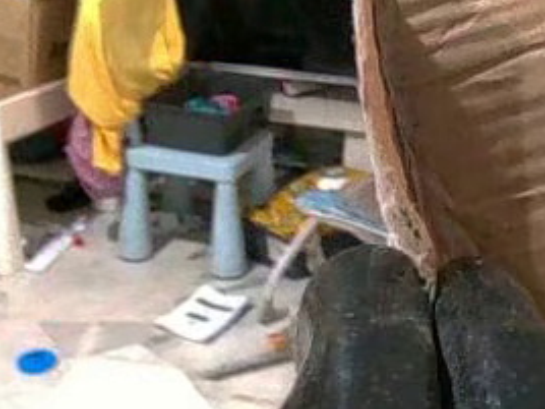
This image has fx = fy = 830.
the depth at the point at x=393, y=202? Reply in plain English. The camera is 11.8 centimetres from the point at x=393, y=202.
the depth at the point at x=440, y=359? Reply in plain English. The camera is 7.7 centimetres from the point at x=440, y=359.
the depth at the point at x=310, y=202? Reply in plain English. The camera is 151.4 centimetres from the point at x=310, y=202.
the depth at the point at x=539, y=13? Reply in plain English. The camera is 13.4 centimetres from the point at x=539, y=13.
